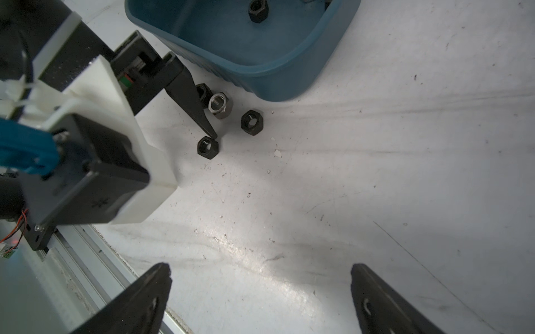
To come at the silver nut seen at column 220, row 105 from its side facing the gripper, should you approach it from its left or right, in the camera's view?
right
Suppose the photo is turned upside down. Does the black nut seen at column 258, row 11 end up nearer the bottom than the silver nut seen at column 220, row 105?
yes
